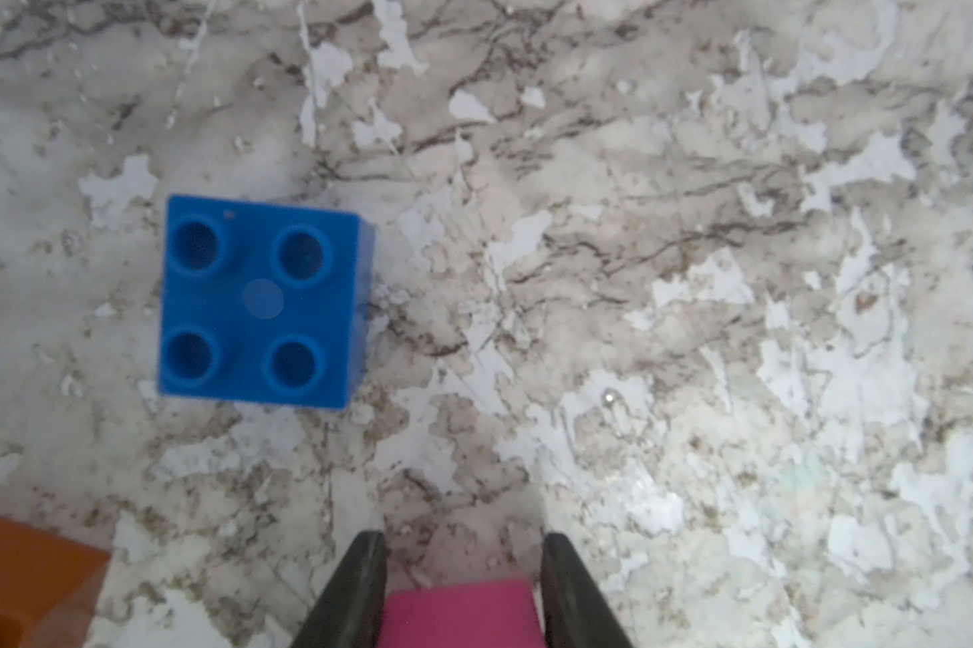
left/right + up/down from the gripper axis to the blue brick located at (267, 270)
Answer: Aligning the claw with the blue brick located at (267, 270) in gripper coordinates takes 3.1 cm left and 5.8 cm up.
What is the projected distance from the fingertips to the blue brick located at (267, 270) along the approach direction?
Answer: About 0.5 cm along the axis.
